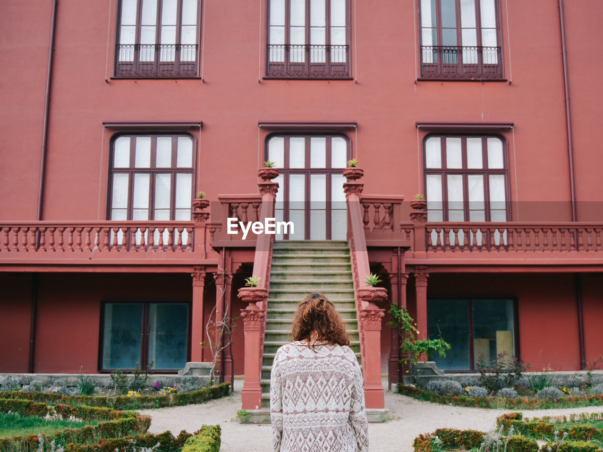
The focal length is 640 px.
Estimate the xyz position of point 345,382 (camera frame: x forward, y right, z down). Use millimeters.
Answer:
(4000, 277, 982)

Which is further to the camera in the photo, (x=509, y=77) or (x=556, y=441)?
(x=509, y=77)

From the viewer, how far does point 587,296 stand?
15.4 meters

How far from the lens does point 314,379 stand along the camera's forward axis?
4.00 m

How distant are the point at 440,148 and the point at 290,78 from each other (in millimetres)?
4222

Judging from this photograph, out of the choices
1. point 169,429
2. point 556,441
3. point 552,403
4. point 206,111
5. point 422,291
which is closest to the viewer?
point 556,441

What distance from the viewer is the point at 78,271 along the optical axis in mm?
14059

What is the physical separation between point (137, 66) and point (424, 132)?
7553 mm

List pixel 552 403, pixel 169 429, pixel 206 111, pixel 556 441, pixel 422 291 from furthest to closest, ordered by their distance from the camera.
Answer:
pixel 206 111
pixel 422 291
pixel 552 403
pixel 169 429
pixel 556 441

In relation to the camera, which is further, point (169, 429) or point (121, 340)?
point (121, 340)

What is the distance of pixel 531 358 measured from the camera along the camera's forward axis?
15.2 m

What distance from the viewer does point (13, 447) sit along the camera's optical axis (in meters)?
6.56

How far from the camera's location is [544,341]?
15.2m

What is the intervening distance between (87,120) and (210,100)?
3.13 meters

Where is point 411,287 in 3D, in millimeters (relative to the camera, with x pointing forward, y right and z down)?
(15174, 2628, 1460)

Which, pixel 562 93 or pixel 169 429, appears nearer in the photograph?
pixel 169 429

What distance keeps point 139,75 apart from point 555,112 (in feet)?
34.9

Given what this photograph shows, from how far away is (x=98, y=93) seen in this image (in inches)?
643

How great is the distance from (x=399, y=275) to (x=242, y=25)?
8.08m

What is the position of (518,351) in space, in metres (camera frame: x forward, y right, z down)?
(15.31, 5.24, 3.04)

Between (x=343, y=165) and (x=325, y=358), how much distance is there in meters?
12.5

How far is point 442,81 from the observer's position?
1631 centimetres

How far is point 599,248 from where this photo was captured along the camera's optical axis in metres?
14.3
